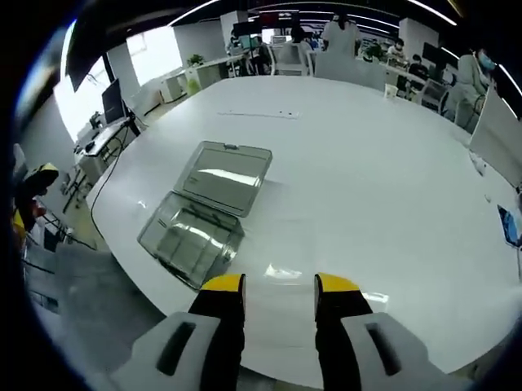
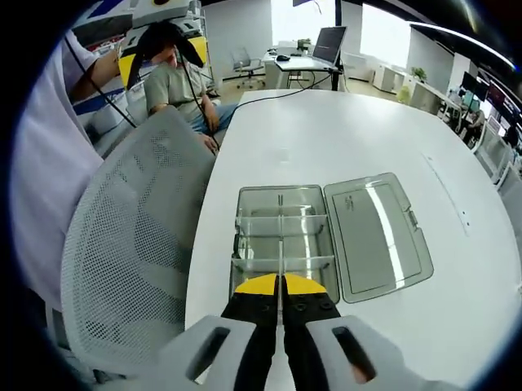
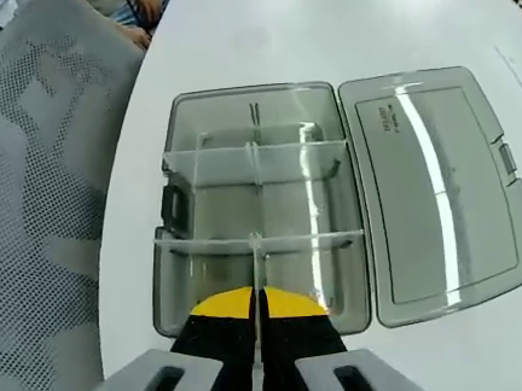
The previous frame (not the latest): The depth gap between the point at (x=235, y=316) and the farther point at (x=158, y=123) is 7.2 inches.
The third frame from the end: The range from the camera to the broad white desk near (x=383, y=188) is 11.8 inches.
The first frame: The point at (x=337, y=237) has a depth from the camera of 9.9 inches.
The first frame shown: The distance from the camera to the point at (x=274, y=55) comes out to 63.7 inches.
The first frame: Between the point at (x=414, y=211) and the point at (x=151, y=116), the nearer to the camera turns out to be the point at (x=414, y=211).
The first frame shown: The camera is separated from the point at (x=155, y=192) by 14.0 inches.
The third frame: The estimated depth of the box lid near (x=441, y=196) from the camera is 4.9 inches.
